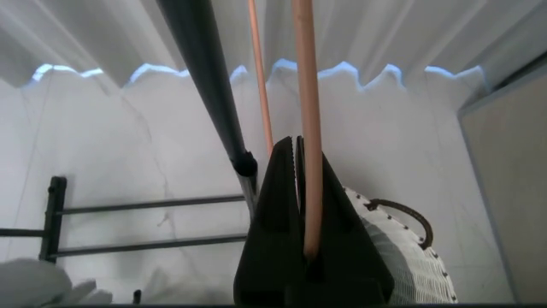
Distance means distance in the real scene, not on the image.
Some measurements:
Question: What is the distance between point (112, 113) and point (184, 198), measured point to point? Tell me briefly.
Answer: Somewhere around 46.8 centimeters.

Question: What is the depth value of point (475, 97)? Tell me briefly.
Answer: I'd say 116.7 centimeters.

Question: So how far away from us is point (184, 198) in this picture? Tell me briefly.
Answer: Point (184, 198) sits about 102.5 centimeters away.

